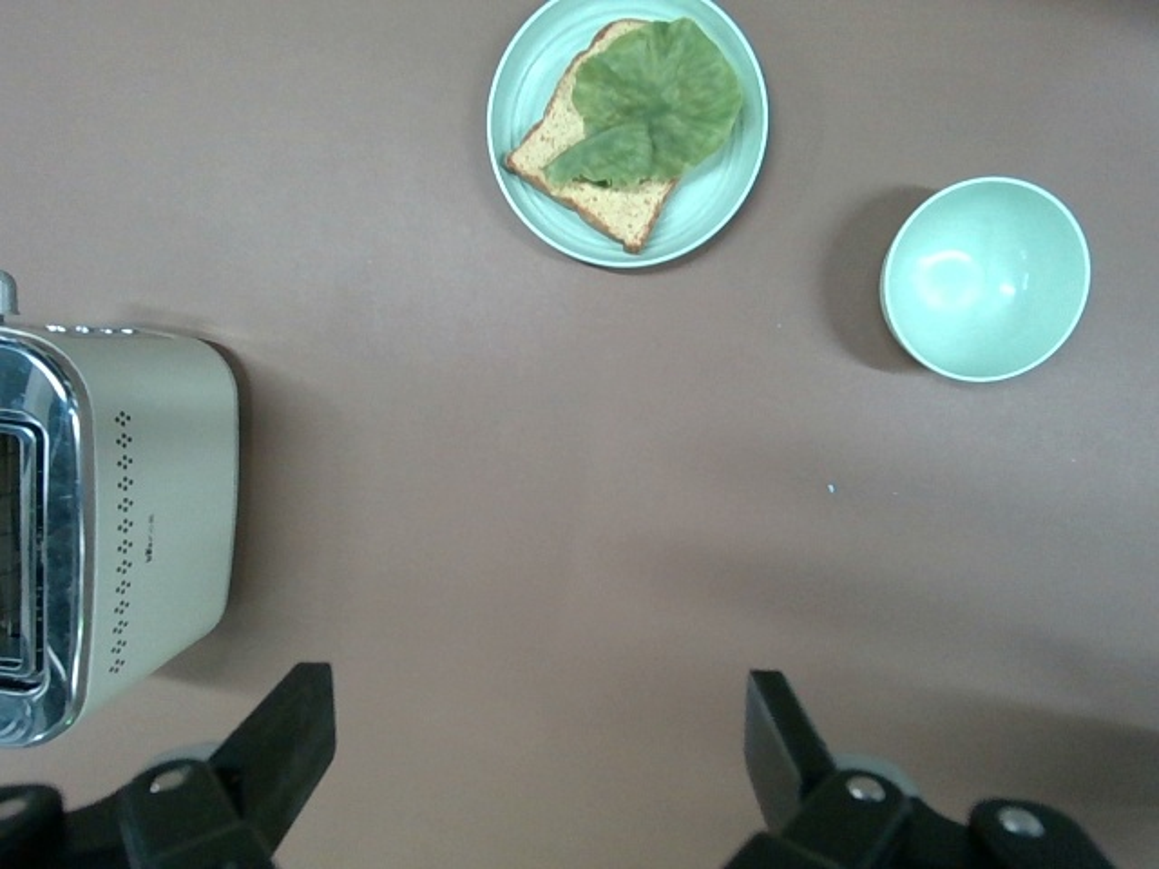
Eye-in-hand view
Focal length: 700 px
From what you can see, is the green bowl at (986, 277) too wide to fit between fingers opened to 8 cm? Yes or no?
Yes

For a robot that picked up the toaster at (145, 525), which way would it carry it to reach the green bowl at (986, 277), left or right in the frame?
Right

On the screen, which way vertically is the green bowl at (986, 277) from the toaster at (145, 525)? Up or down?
Up

